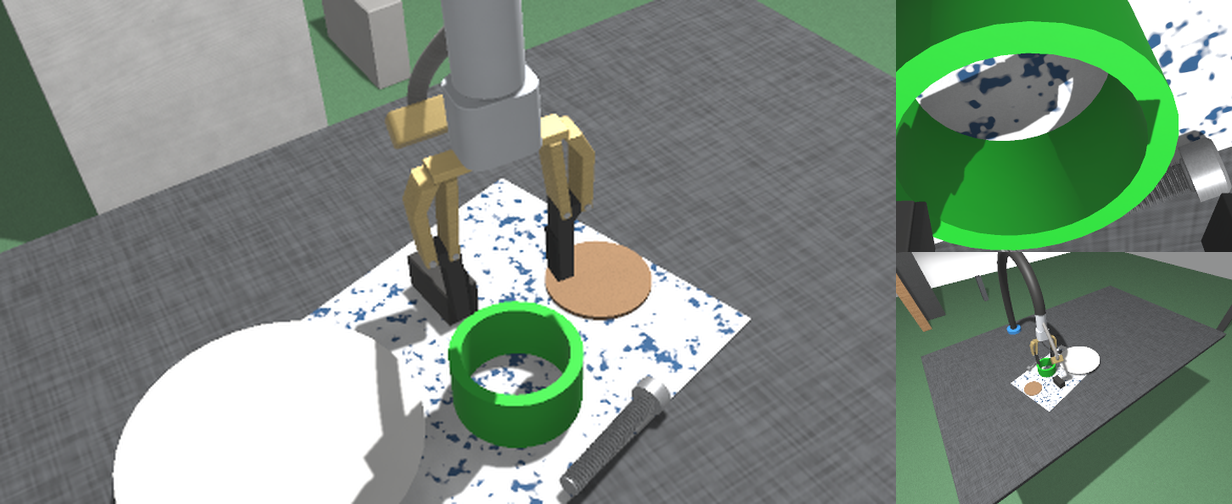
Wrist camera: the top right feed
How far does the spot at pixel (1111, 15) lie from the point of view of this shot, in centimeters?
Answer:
14.3 centimeters
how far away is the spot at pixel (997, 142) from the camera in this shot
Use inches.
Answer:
8.4 inches
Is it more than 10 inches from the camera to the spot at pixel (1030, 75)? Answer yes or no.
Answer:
No
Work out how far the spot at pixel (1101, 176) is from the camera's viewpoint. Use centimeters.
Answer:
18.5 centimeters
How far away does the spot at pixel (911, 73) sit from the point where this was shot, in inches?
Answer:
5.1 inches
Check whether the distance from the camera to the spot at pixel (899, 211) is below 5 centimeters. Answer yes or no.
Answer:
No
